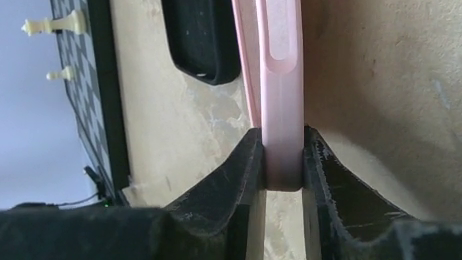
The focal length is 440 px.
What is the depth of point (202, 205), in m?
0.082
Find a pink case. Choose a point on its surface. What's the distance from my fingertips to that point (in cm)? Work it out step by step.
Where the fingertips would meet: pixel (282, 161), depth ≈ 14.8 cm
Pink case: pixel (281, 33), depth ≈ 11.5 cm
Ahead = object depth - fingertip depth = 11.5 - 14.8 = -3.3 cm
Right of the fingertips ≈ 0.0 cm
Down from the fingertips ≈ -3.9 cm
Distance = sqrt(ahead^2 + right^2 + down^2) = sqrt((-3.3)^2 + 0.0^2 + (-3.9)^2) = 5.1 cm
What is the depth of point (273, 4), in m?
0.114
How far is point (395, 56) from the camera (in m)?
0.129
